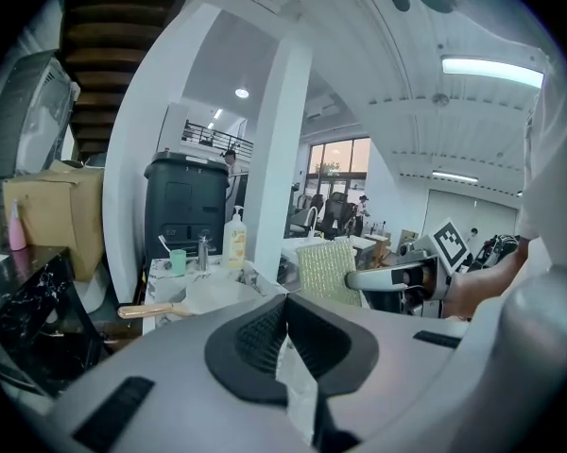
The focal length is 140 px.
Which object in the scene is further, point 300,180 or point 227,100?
point 300,180

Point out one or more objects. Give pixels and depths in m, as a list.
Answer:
- scrubber (328, 271): 0.201 m
- pan (205, 294): 0.545 m

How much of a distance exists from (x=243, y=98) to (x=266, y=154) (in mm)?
4911

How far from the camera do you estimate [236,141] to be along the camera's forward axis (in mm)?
5483

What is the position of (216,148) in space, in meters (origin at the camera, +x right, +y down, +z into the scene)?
(-2.715, -3.192, 5.103)

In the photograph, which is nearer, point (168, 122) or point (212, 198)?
point (212, 198)

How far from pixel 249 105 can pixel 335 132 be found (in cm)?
362.6

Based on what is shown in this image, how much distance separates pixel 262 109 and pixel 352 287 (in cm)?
116.5

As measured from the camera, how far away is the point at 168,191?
72.2 cm

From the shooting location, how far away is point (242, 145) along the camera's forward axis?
5.576 m

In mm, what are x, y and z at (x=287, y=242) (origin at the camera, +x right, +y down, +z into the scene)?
(37, 135, 1232)

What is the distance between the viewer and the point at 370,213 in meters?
4.995

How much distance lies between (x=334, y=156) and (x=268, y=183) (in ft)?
20.726

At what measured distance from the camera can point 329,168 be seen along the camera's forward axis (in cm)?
610.3

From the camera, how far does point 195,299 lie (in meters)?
0.476

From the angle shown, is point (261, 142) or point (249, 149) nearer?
point (261, 142)

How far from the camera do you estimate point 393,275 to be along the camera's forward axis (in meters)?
0.156

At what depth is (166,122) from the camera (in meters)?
1.202
